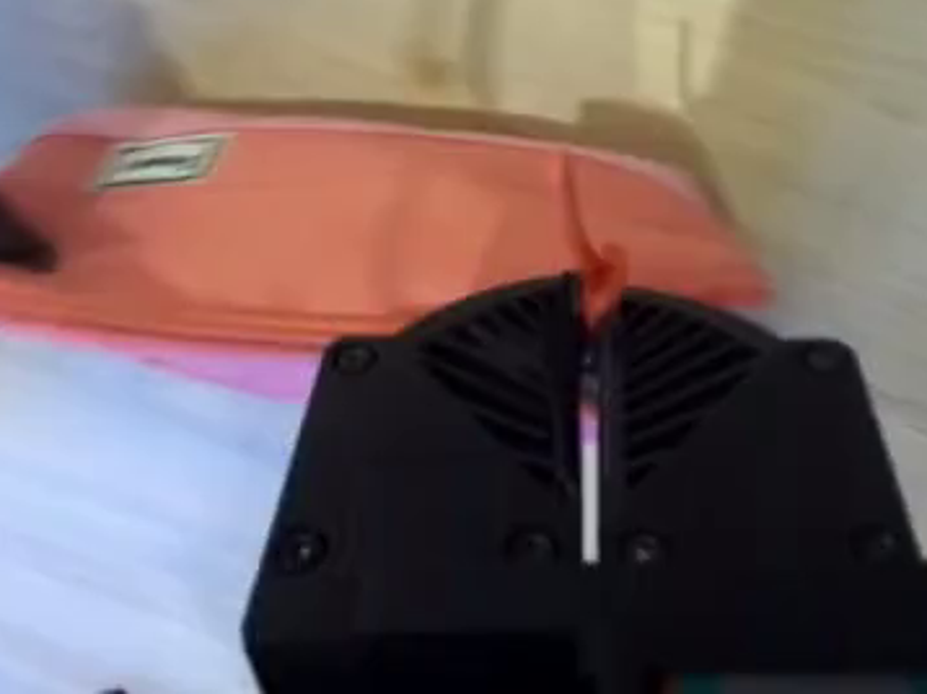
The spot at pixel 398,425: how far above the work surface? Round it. Its height is 18 centimeters.
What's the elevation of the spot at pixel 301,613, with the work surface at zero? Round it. Its height is 21 centimeters.
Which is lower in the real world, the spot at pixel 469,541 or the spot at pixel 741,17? The spot at pixel 741,17 is lower.
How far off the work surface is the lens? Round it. The camera is at 28 centimeters.
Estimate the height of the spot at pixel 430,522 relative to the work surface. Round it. It's 20 centimeters up.
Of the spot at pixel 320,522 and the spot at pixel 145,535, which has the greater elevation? The spot at pixel 320,522 is higher.
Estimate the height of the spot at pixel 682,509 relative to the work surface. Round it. It's 19 centimeters up.
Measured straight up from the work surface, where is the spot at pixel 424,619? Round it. Its height is 21 centimeters.
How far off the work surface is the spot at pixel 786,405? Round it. It's 18 centimeters up.
